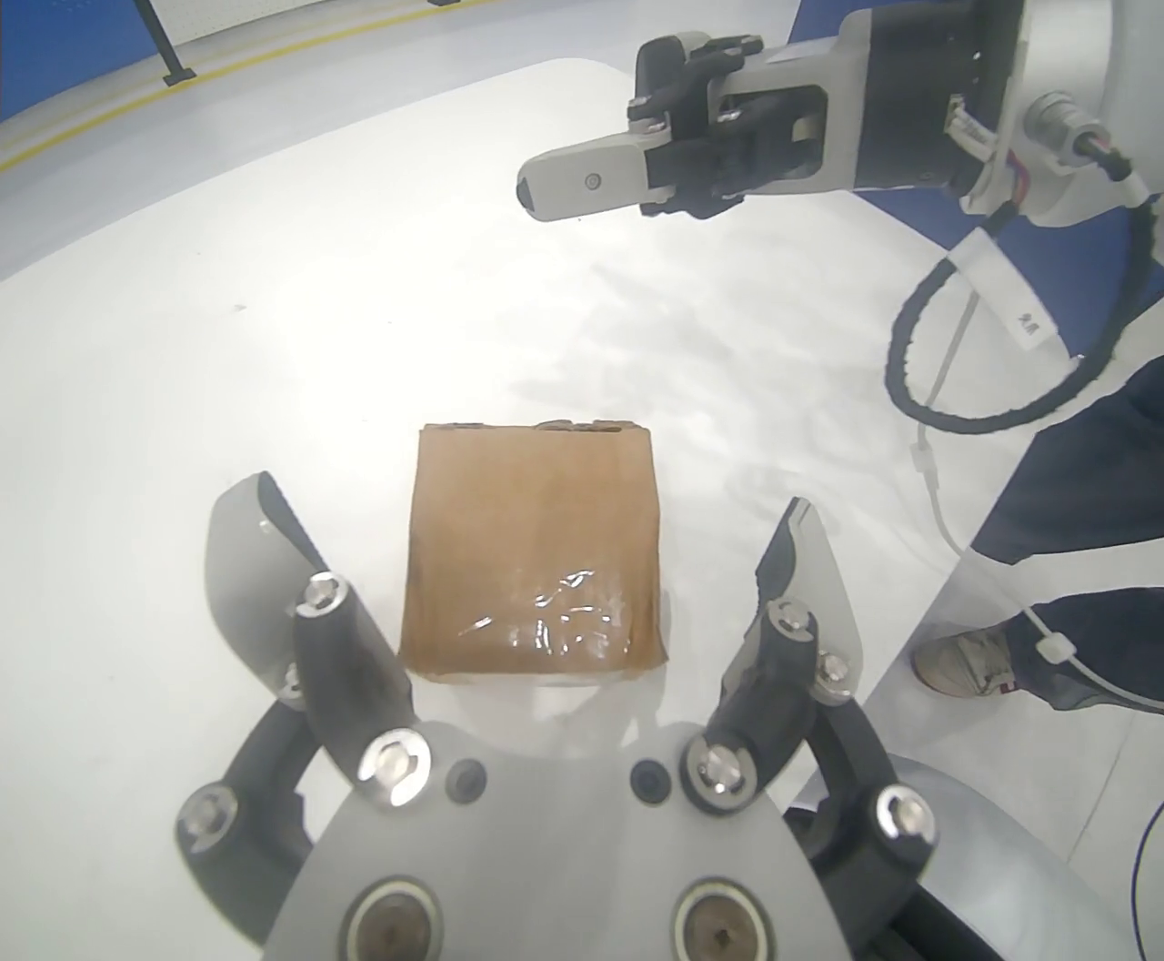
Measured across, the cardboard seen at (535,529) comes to 77 mm.
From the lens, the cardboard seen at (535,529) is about 134 mm away.
